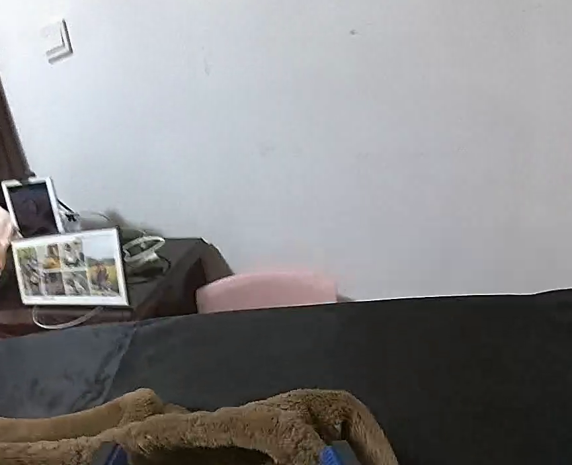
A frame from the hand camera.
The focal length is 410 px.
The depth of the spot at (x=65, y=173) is 946 millimeters.
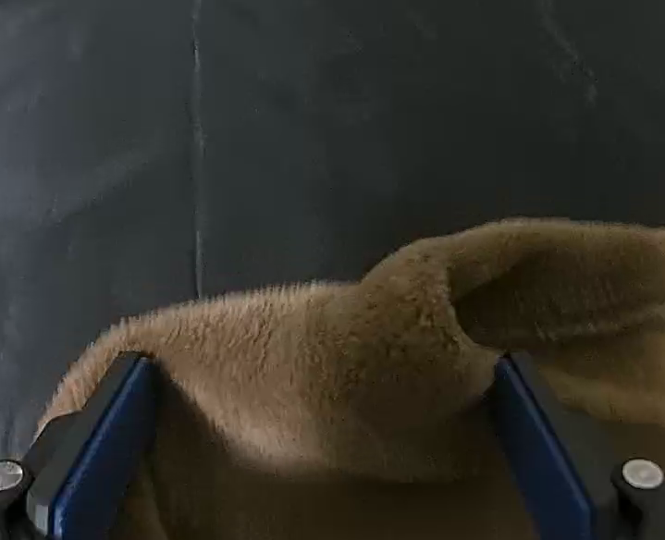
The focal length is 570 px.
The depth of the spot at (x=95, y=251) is 132 millimeters.
